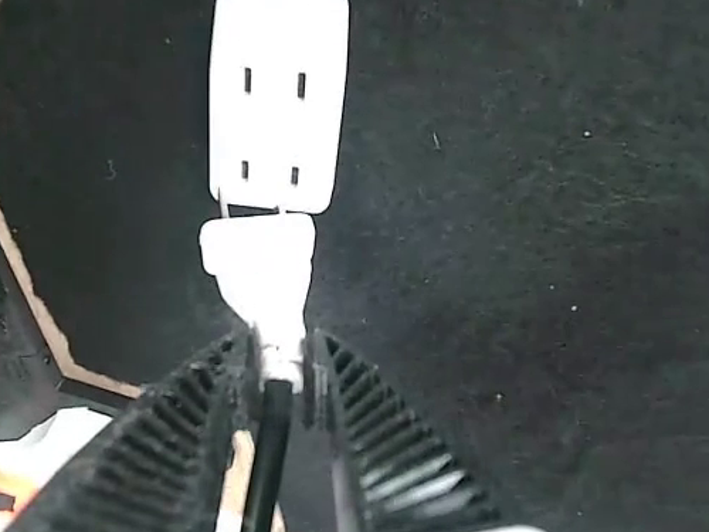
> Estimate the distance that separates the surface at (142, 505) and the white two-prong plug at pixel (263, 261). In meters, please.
0.056 m
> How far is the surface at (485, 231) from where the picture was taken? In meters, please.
0.173 m
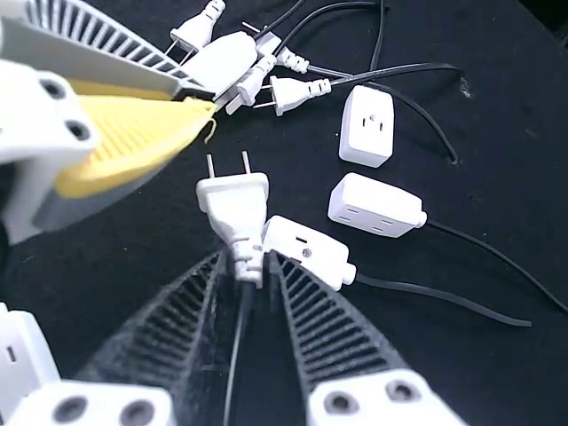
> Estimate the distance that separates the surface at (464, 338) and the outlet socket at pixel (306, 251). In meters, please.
0.112 m
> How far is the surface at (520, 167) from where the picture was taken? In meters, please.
0.290 m
